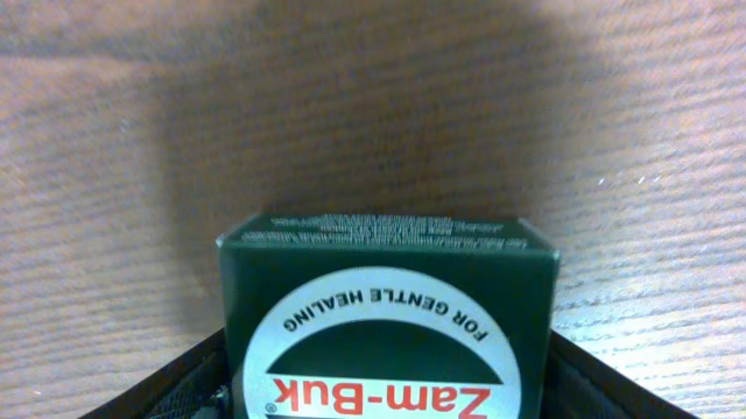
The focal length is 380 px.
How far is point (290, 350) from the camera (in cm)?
6.9
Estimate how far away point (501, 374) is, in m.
0.068
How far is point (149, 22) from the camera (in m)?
0.084
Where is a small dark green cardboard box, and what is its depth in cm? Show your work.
Pixel: (389, 306)
Edge pixels: (226, 316), (549, 316)
Size in pixels = 549 - 226 = 323 px
True size ~ 5.8 cm
Depth = focal length * true size / size in pixels = 380 * 5.8 / 323 = 6.8 cm
